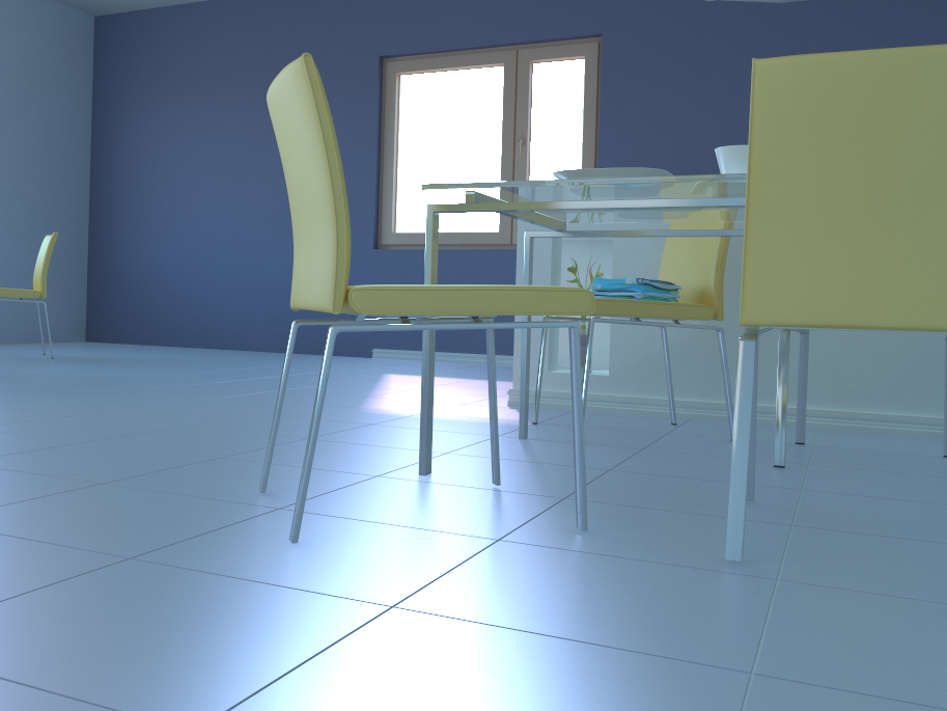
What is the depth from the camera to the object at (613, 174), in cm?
181.3
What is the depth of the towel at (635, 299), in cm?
264.0
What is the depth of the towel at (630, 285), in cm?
263.6
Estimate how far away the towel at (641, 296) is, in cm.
263.4
